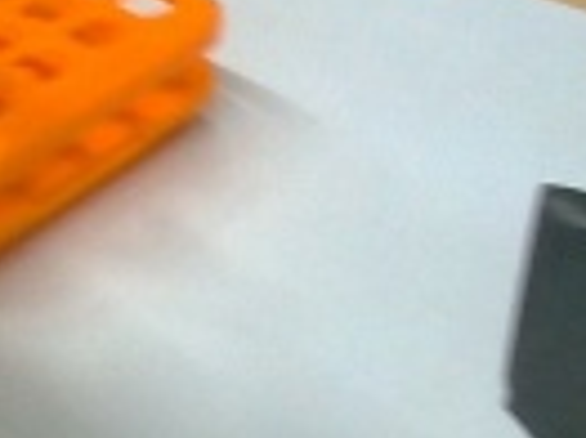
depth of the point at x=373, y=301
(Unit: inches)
The point at x=373, y=301 sits about 10.9 in away.
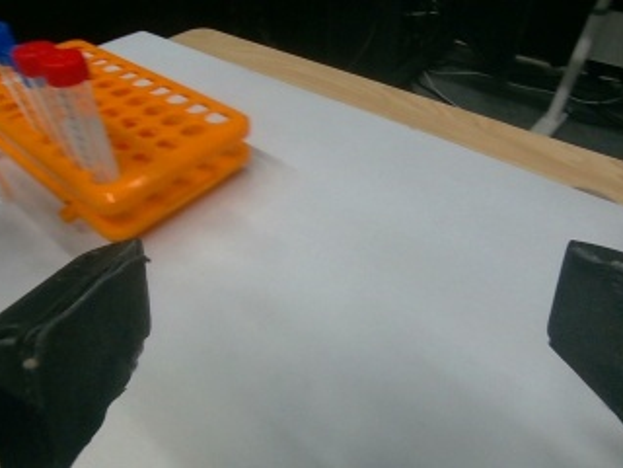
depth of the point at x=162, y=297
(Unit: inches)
The point at x=162, y=297 sits about 9.7 in away.
